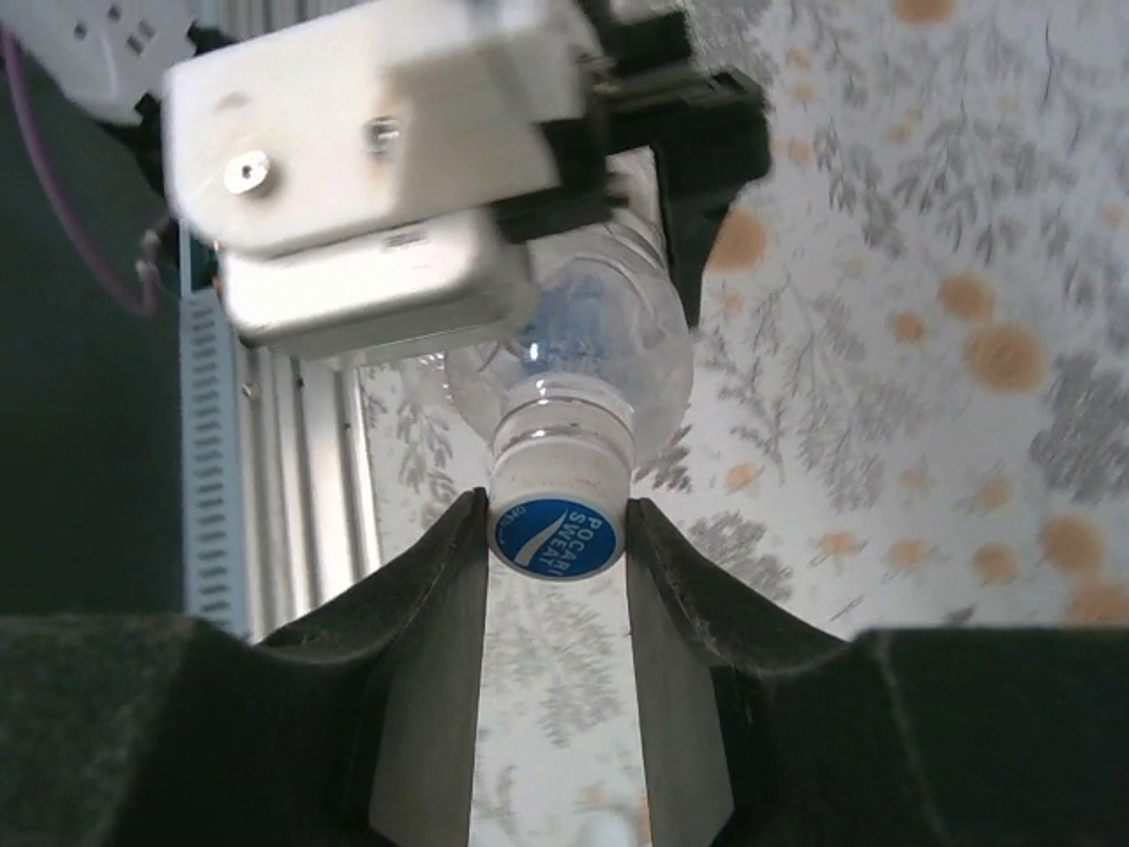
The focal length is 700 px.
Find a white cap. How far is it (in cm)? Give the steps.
Location: (561, 468)
Edges: (491, 484), (626, 495)
Size in pixels = sqrt((626 - 491)^2 + (495 - 484)^2) = 135 px
Real size ≈ 2.7 cm
Distance from the camera = focal length * real size / size in pixels = 700 * 2.7 / 135 = 14.0 cm
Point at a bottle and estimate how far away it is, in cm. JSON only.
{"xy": [574, 401], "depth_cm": 15.1}
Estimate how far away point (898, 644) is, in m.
0.034
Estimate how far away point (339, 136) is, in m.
0.092
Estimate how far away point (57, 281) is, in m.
0.531
